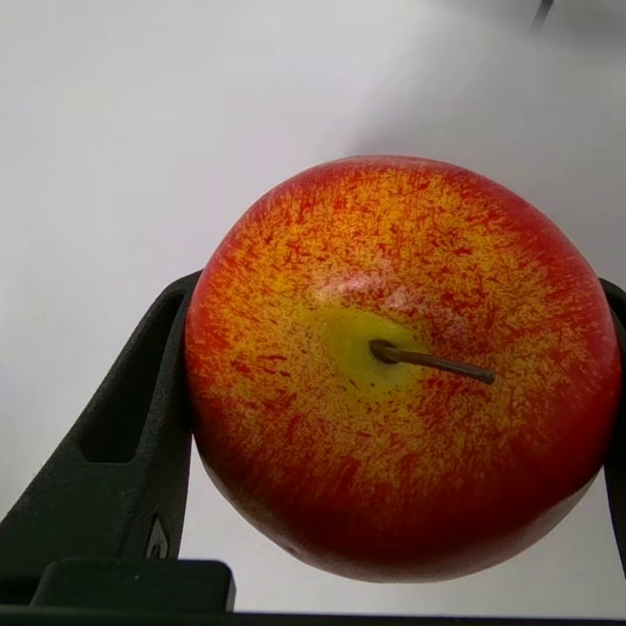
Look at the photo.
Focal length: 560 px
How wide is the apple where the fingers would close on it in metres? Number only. 0.072
